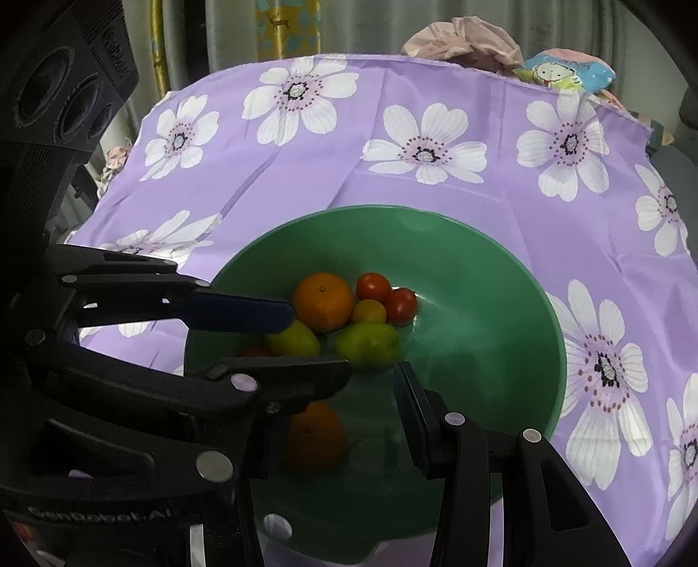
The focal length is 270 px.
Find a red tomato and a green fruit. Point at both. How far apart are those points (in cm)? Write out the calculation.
Red tomato: pixel (401, 305), depth ≈ 20.0 cm
Green fruit: pixel (296, 341), depth ≈ 17.2 cm
Difference in the image plane ≈ 7.7 cm
Depth difference = 20.0 - 17.2 = 2.8 cm
Straight-line distance = √(difference in the image plane² + depth difference²) = √(7.7² + 2.8²) = 8.2 cm
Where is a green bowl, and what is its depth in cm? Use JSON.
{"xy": [483, 341], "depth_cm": 18.0}
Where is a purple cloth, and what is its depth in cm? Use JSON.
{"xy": [553, 174], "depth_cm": 37.2}
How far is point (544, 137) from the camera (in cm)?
34.2
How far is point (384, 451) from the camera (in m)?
0.148
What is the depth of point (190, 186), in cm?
40.8
